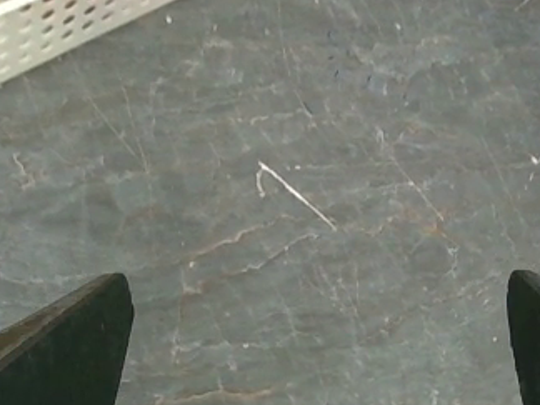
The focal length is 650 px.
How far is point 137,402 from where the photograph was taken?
361 millimetres

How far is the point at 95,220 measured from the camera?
39.2 centimetres

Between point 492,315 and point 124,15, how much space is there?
1.070 ft

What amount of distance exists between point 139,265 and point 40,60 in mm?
142

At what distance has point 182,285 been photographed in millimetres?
393

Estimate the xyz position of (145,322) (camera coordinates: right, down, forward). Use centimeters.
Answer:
(-7.0, 6.9, 37.9)

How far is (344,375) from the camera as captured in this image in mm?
402

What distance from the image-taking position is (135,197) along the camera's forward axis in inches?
15.95

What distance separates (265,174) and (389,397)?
165mm

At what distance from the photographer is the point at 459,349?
1.426 feet

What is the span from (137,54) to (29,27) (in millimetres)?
88

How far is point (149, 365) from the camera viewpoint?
1.215 feet

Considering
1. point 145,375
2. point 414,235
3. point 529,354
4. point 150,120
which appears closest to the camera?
point 529,354

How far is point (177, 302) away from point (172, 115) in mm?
125

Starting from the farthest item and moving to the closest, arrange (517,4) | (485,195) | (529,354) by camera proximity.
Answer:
(517,4) > (485,195) > (529,354)

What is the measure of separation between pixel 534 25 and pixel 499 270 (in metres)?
0.257

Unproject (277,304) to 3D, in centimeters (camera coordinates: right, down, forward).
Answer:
(0.5, 6.3, 40.7)

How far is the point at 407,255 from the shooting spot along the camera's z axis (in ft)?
1.475

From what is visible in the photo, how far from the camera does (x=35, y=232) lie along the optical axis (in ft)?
1.243

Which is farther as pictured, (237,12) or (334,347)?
(237,12)

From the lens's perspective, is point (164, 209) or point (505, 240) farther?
point (505, 240)

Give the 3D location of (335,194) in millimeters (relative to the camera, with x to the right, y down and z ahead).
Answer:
(46, -6, 450)

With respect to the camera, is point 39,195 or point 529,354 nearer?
point 529,354
